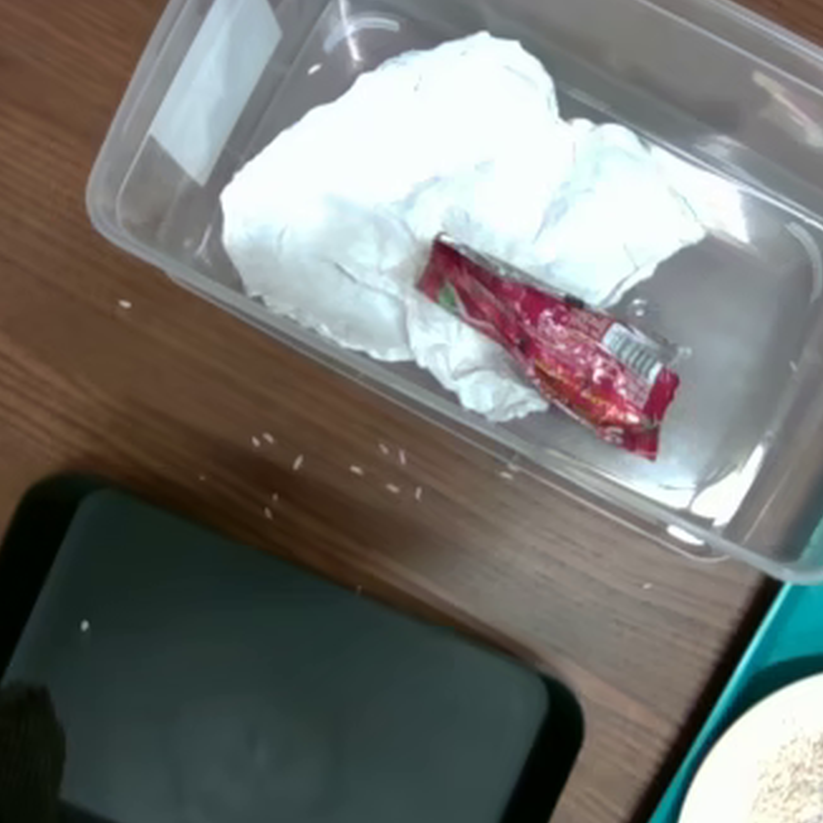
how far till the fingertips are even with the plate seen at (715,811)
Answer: approx. 7.9 inches
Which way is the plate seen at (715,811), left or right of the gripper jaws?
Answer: right
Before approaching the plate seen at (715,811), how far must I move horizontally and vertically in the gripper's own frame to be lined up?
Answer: 4.8 inches right / 10.3 inches down
